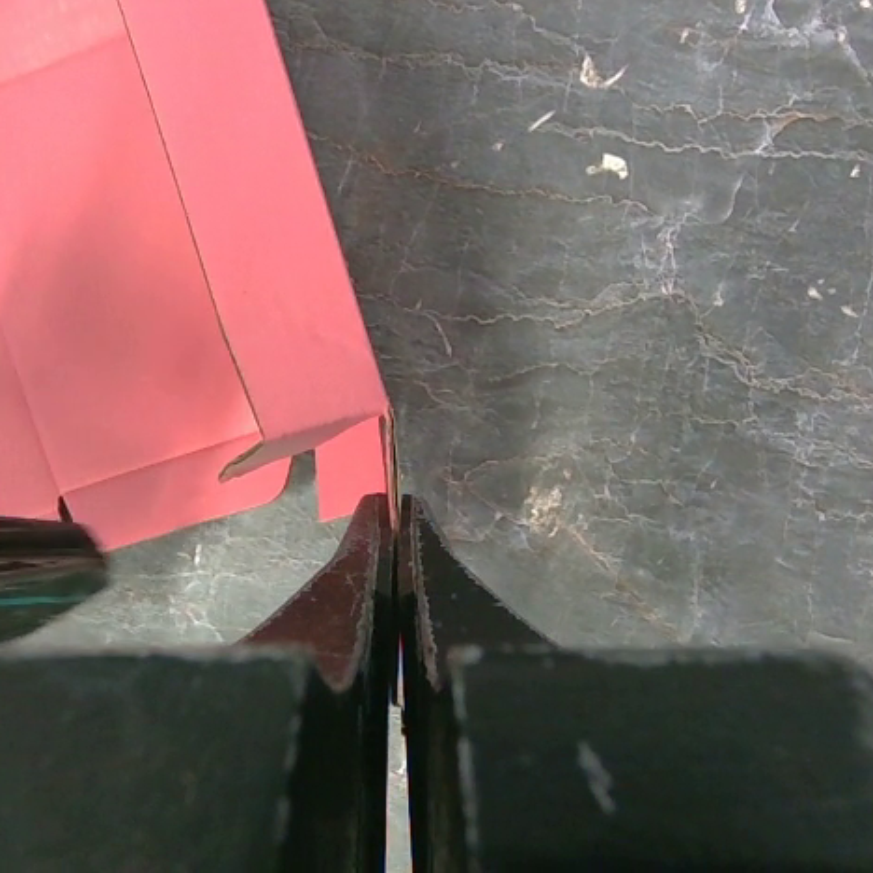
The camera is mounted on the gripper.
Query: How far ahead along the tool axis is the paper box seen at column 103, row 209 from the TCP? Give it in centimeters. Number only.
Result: 9.8
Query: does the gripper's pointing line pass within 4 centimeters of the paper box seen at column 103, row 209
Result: No.
